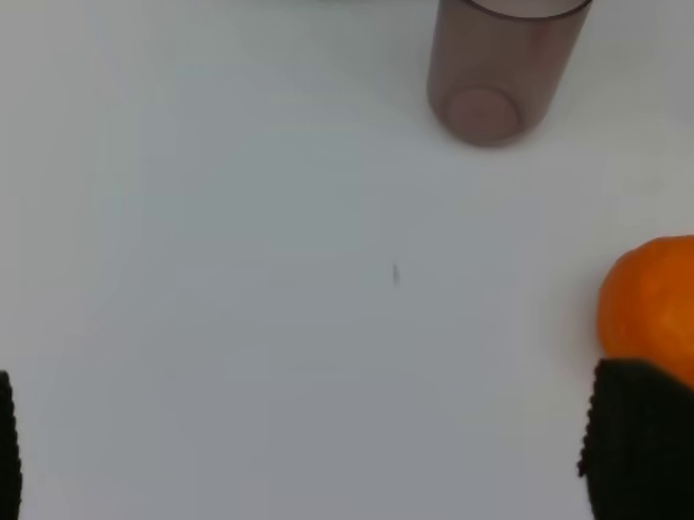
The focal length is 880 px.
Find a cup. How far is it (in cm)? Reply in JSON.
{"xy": [507, 35], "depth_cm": 39.8}
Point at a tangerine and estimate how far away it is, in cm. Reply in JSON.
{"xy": [675, 312], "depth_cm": 35.8}
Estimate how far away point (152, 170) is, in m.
0.466
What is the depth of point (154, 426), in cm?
37.5
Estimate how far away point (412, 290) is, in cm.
41.6
